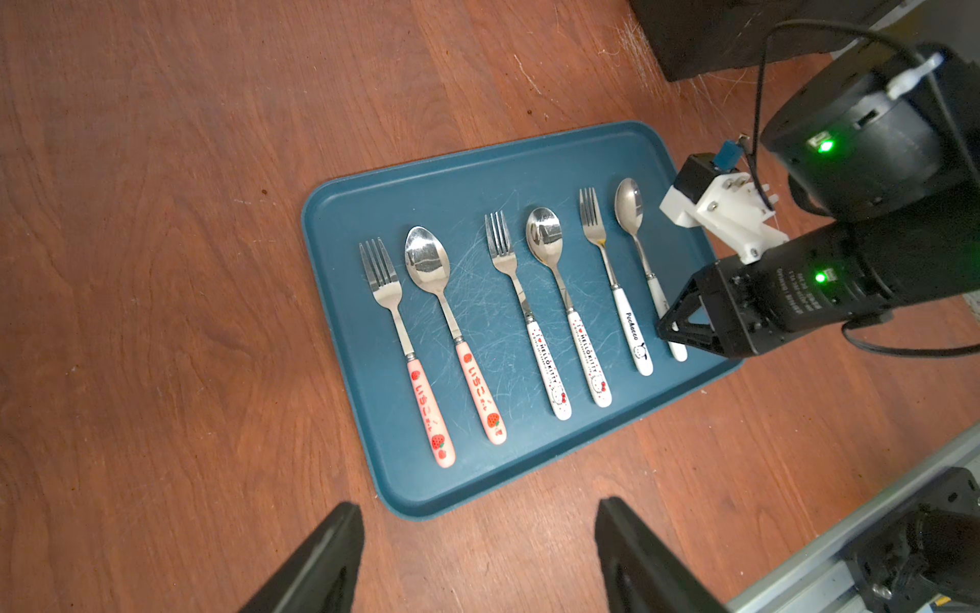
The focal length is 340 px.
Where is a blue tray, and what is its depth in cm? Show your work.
Pixel: (440, 192)
Edges: (482, 149), (566, 453)
Apparent size = sqrt((566 - 482)^2 + (453 - 149)^2) = 315 px
Real size ≈ 27.4 cm
Distance from the camera = focal length * real size / apparent size = 340 * 27.4 / 315 = 29.6 cm
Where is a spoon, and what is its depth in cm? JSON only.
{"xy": [542, 222], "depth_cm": 32.1}
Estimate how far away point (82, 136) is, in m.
0.275
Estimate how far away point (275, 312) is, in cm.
27.5
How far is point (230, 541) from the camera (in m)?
0.237
